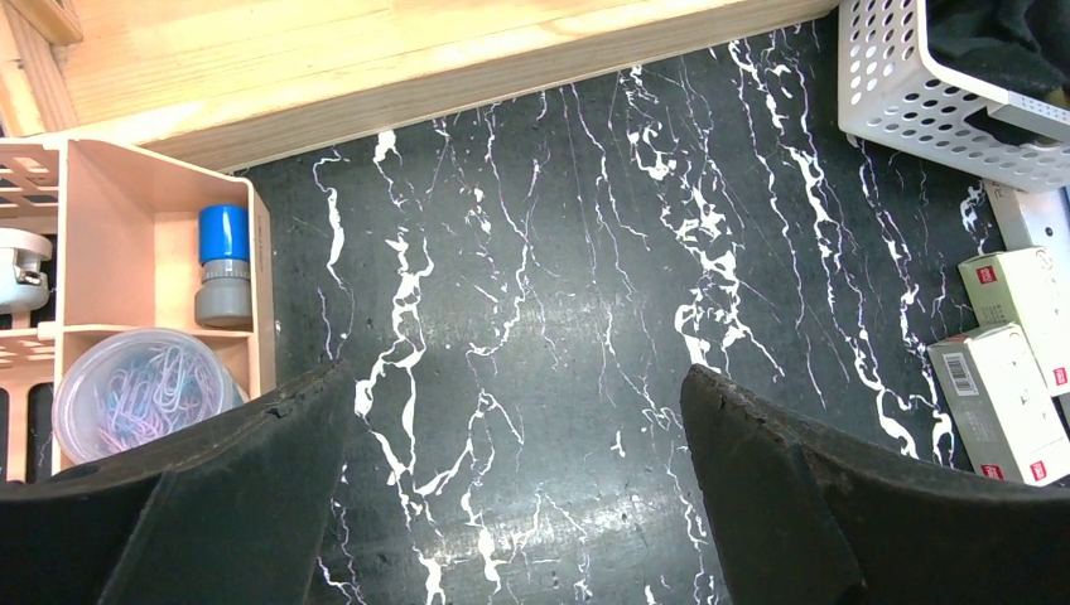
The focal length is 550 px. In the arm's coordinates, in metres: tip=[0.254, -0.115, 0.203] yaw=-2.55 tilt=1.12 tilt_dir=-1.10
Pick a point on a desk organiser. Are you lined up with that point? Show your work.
Desk organiser: at (159, 226)
Spot straight below the gripper: (445, 406)
Error right in the image ≈ -0.165 m
Error up in the image ≈ 0.097 m
Image right, in the arm's axes = (cos(yaw), sin(yaw)) = (cos(-2.55), sin(-2.55)) = (-0.830, -0.558)
Image up, in the arm's axes = (-sin(yaw), cos(yaw)) = (0.558, -0.830)
Move = error right × image right + error up × image up = -0.165 × (-0.830, -0.558) + 0.097 × (0.558, -0.830) = (0.191, 0.012) m
New position = tip + move = (0.254, -0.115) + (0.191, 0.012) = (0.445, -0.103) m
Length of the move = √(0.191² + 0.012²) = 0.191 m
Lined up (within 0.02 m)? 0.191 ≥ 0.02, so no
